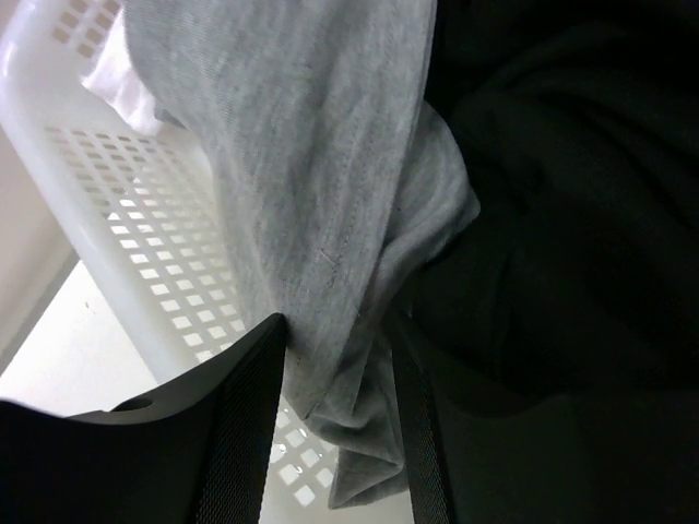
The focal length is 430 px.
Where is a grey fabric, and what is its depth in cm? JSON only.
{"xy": [297, 93], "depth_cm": 12.3}
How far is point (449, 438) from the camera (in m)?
0.065
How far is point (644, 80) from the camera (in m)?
0.105
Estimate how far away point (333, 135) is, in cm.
13.3
